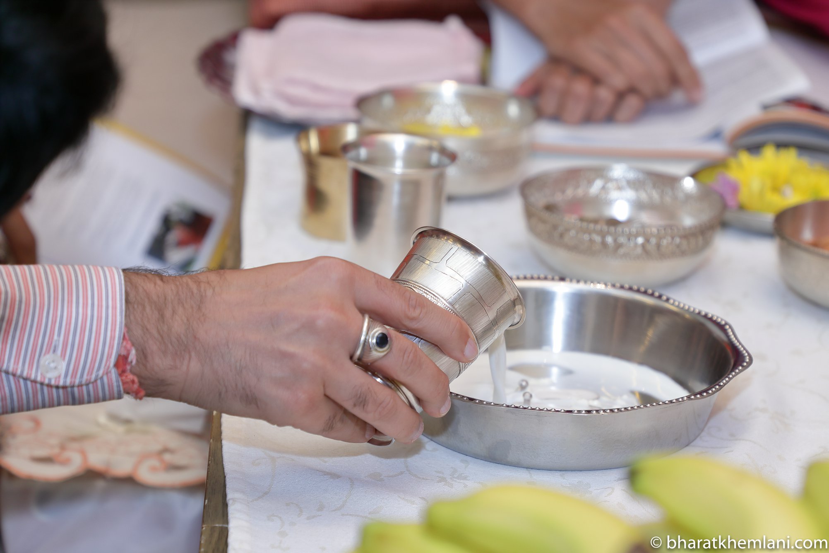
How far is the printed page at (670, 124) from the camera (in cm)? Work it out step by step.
Opposite edges: (535, 141), (787, 57)
Physical span ≈ 22.2 cm
Span in the image = √((787 − 535)² + (141 − 57)²) = 266 px
Focal length ≈ 2030 px
Distance from the camera = focal length × physical span / span in the image = 2030 × 22.2 / 266 = 169.4 cm
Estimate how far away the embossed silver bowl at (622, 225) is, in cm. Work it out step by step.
Opposite edges: (520, 193), (722, 217)
Physical span ≈ 13.6 cm
Span in the image = √((722 − 520)² + (217 − 193)²) = 203 px
Distance from the camera = focal length × physical span / span in the image = 2030 × 13.6 / 203 = 136.0 cm
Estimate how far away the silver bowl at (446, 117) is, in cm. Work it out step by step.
Opposite edges: (356, 108), (532, 137)
Physical span ≈ 14.1 cm
Span in the image = √((532 − 356)² + (137 − 108)²) = 178 px
Distance from the camera = focal length × physical span / span in the image = 2030 × 14.1 / 178 = 160.8 cm
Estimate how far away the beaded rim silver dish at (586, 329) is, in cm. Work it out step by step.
Opposite edges: (451, 390), (750, 358)
Physical span ≈ 17.8 cm
Span in the image = √((750 − 451)² + (390 − 358)²) = 301 px
Distance from the camera = focal length × physical span / span in the image = 2030 × 17.8 / 301 = 120.0 cm
